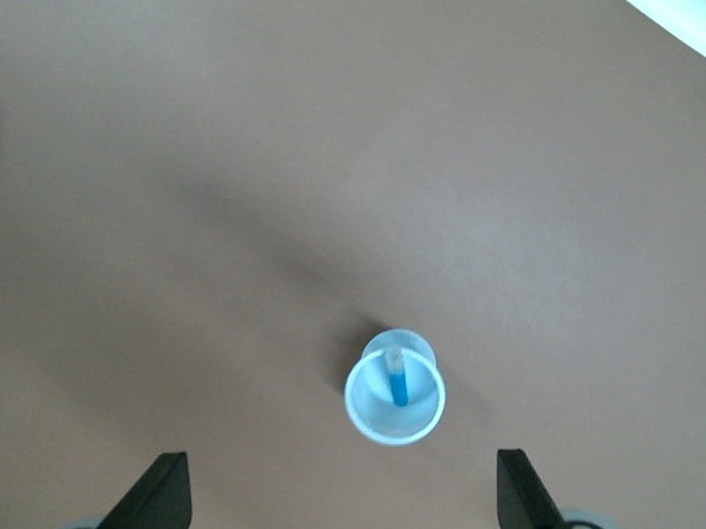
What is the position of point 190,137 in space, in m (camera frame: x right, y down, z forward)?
(-0.176, -0.138, 0.577)

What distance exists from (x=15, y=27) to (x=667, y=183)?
2.376 ft

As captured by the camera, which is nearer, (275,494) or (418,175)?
(418,175)

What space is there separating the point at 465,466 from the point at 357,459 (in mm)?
118

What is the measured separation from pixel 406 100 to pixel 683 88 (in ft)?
0.93

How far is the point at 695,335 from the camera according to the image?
52.5 centimetres

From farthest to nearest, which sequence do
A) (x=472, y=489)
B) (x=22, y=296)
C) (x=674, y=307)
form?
1. (x=22, y=296)
2. (x=472, y=489)
3. (x=674, y=307)

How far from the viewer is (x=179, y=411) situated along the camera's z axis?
59.6 centimetres

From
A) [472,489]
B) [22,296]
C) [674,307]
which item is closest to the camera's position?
[674,307]

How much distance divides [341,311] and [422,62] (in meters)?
0.28

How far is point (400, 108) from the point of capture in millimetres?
549

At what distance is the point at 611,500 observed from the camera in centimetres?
54.5

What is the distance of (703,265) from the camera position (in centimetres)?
52.0

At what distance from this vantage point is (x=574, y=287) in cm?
53.8

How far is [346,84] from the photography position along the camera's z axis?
0.55 m

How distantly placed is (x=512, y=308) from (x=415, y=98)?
244 mm

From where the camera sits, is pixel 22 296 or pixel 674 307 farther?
pixel 22 296

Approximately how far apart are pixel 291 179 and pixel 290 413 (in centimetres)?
25.8

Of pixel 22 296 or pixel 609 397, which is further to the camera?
pixel 22 296

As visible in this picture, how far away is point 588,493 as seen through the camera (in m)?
0.55

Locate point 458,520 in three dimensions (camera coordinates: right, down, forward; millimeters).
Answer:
(117, 283, 566)

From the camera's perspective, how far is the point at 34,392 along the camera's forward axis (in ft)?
2.02

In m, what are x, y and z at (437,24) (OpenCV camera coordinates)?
(0.088, -0.250, 0.539)
